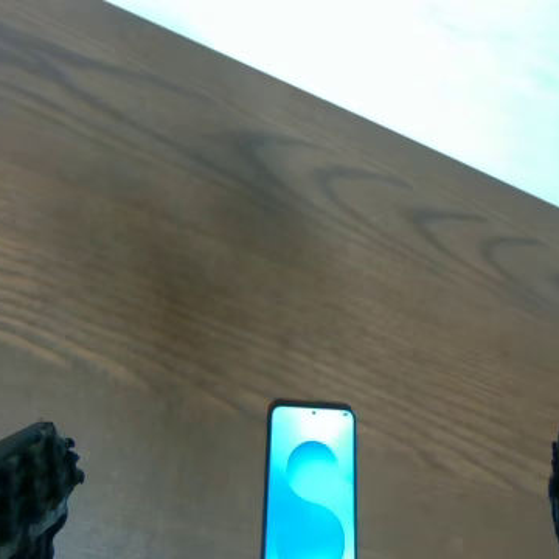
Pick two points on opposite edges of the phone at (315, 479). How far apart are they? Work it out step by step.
Physical span ~ 7.4 cm
Endpoints: (266, 479), (356, 479)
Apparent span = 356 - 266 = 90 px
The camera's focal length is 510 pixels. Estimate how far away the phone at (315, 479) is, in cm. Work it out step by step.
Distance from the camera = focal length * physical span / apparent span = 510 * 7.4 / 90 = 41.9 cm
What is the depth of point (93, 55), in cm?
47.5
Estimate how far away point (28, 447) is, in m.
0.082
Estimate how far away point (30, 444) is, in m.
0.082
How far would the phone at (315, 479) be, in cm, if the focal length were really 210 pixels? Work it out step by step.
Distance from the camera = focal length * physical span / apparent span = 210 * 7.4 / 90 = 17.3 cm
